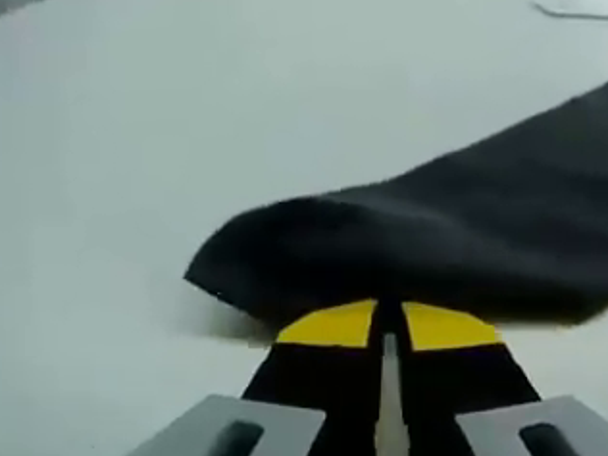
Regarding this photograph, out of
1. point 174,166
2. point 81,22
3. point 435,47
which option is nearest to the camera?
point 174,166

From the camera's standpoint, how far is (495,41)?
29.9 cm

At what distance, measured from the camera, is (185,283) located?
180mm

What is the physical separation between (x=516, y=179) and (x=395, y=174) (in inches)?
2.40

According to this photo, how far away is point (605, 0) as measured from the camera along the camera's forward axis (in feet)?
1.17

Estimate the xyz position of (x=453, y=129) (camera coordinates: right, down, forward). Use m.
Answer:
(0.086, -0.056, 0.222)

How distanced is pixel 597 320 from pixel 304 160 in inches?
6.54

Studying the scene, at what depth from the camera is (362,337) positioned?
9.9cm

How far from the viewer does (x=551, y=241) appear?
0.14 meters

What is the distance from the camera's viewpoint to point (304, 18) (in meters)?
0.39

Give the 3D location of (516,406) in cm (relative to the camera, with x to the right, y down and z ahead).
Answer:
(3.7, 3.6, 6.5)

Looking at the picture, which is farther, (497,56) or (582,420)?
(497,56)

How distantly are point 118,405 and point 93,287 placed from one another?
0.07 metres

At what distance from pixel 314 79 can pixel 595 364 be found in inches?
10.21

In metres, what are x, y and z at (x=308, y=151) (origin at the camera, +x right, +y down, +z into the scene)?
(0.003, -0.043, 0.229)

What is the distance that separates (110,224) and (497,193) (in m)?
0.20

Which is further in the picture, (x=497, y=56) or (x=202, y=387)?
(x=497, y=56)

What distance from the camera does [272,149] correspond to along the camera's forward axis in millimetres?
236

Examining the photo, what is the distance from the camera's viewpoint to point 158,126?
277 millimetres

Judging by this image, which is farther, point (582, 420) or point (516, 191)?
point (516, 191)

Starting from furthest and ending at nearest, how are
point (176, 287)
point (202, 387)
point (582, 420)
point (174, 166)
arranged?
1. point (174, 166)
2. point (176, 287)
3. point (202, 387)
4. point (582, 420)

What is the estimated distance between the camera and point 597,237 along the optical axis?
0.14 m

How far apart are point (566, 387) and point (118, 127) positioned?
315mm
